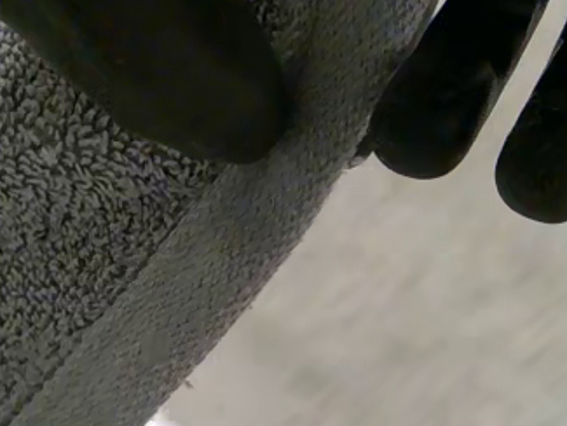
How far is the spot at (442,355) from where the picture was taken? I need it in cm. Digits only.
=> 67.7
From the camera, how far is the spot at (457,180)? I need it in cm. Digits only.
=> 65.7
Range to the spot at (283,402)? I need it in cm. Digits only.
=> 73.8
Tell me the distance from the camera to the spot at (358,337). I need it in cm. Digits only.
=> 70.6
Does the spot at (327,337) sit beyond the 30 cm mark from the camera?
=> Yes
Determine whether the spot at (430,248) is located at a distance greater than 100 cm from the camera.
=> No
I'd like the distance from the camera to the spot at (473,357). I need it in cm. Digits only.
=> 66.6
